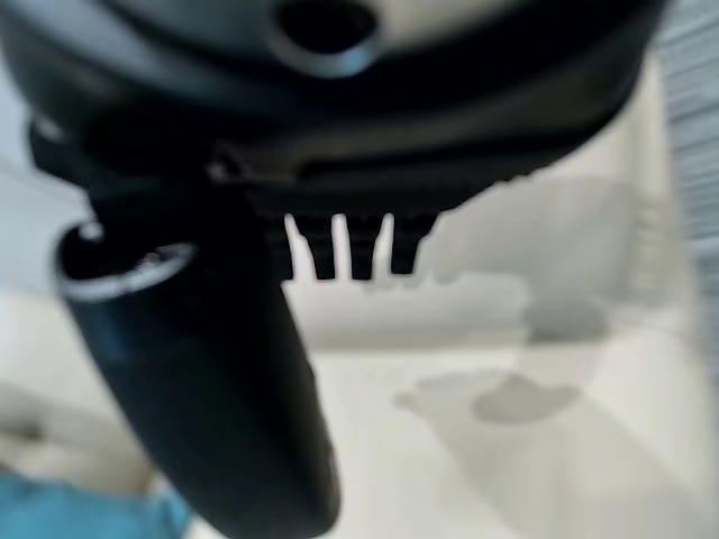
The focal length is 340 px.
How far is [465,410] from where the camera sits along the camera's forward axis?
0.872ft

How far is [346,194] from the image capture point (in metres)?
0.07

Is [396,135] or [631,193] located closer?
[396,135]

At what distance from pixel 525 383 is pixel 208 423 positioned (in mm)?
241

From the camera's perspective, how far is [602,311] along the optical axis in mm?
212

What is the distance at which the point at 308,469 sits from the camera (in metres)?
0.08

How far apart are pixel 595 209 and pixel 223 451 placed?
0.20 metres

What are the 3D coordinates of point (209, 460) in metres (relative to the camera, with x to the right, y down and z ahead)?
(-0.028, 0.034, 0.065)

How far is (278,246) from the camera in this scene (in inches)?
4.67

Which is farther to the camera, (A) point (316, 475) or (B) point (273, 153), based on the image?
(A) point (316, 475)

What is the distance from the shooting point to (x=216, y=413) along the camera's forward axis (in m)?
0.06

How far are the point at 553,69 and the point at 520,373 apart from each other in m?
0.24

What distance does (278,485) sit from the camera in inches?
2.89

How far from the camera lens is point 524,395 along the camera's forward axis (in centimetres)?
24.3

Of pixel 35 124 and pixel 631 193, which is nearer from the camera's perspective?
pixel 35 124

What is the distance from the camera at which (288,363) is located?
7.0cm

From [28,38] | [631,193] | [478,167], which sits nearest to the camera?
[28,38]

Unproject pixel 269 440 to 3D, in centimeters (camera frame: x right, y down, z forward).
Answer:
(-1.8, 3.2, 6.8)

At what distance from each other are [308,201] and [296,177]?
0.042ft

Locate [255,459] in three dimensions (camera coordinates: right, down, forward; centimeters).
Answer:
(-2.1, 3.6, 6.8)

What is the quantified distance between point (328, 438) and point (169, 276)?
0.195ft

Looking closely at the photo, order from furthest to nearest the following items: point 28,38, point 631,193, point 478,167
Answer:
point 631,193, point 478,167, point 28,38

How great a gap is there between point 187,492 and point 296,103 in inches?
2.98
